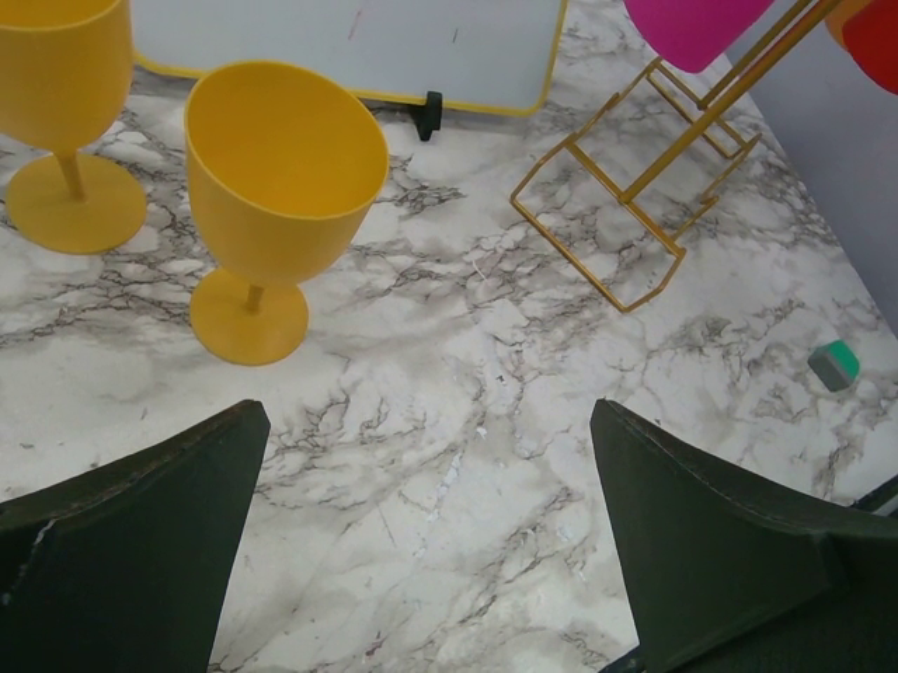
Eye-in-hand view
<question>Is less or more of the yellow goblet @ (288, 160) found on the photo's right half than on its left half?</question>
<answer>Less.</answer>
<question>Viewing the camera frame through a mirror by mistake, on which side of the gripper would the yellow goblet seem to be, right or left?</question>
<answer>Right.</answer>
